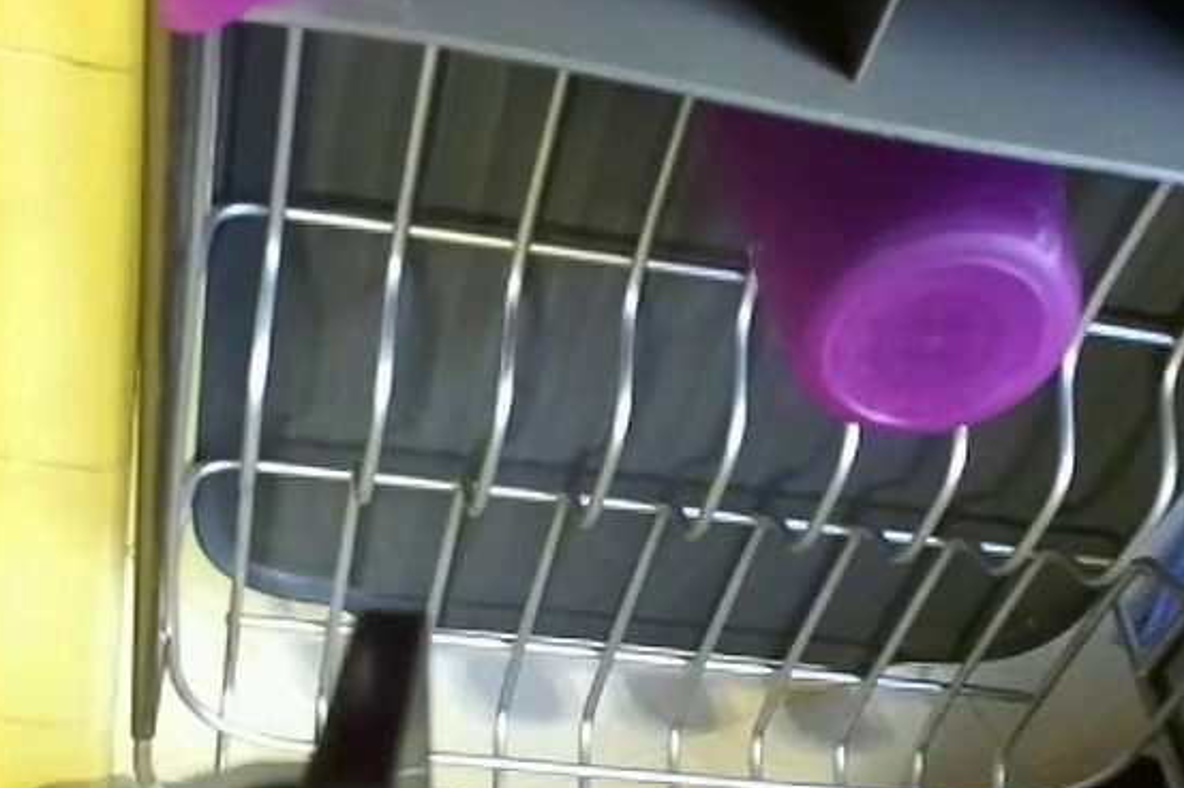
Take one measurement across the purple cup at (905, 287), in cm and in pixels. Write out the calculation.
Actual span ≈ 6.5 cm
Edges: (751, 260), (1080, 319)
Span in pixels = √((1080 - 751)² + (319 - 260)²) = 334 px
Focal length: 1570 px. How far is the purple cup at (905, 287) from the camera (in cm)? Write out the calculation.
Distance from the camera = focal length × actual span / span in pixels = 1570 × 6.5 / 334 = 30.6 cm
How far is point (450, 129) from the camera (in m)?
0.38
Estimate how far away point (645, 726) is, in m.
0.53
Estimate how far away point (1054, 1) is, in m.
0.28
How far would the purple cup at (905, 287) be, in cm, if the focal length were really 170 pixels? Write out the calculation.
Distance from the camera = focal length × actual span / span in pixels = 170 × 6.5 / 334 = 3.3 cm
